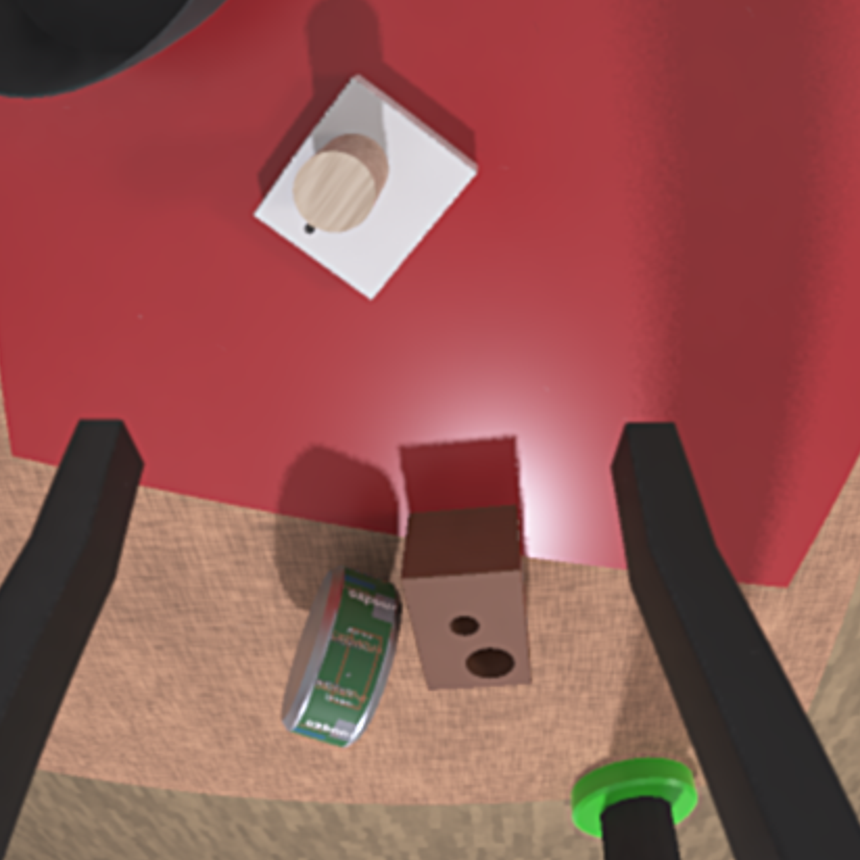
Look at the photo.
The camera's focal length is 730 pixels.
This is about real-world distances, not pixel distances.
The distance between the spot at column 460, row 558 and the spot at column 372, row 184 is 166 millimeters.
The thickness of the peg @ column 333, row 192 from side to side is 26 millimeters.
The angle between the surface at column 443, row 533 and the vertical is 0°.
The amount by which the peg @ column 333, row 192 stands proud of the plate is 38 millimeters.
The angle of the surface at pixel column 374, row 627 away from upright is 16°.
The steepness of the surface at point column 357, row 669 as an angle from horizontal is 46°.
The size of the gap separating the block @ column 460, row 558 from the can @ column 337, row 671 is 4 millimeters.
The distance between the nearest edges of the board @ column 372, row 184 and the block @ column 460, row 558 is 113 millimeters.
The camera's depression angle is 58°.
